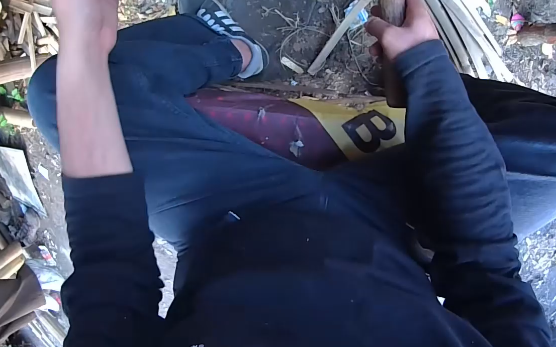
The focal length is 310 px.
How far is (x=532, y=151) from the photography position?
261mm

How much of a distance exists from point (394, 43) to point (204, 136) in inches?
9.96

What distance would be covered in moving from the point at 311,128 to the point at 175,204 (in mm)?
235

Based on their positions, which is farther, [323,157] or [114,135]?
[323,157]

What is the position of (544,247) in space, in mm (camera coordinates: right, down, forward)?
(957, 266, 783)

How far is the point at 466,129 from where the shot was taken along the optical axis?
10.22 inches

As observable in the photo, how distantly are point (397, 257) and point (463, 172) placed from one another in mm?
107

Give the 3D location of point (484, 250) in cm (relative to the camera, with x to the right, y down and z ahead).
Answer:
(20.5, 7.7, 25.3)

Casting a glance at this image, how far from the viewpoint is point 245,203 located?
1.254 ft

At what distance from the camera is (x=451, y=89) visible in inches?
10.18

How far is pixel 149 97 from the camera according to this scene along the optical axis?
36.6 cm

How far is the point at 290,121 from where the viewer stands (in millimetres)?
478

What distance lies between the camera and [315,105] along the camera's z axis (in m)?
0.484

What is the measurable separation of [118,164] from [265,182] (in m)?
0.185

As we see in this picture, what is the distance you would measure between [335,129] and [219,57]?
0.269m

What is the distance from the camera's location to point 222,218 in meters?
0.380

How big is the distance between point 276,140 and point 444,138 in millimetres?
276

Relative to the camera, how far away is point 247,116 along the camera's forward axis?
489 mm

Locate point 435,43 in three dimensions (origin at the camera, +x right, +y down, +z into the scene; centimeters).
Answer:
(15.6, -13.3, 26.4)
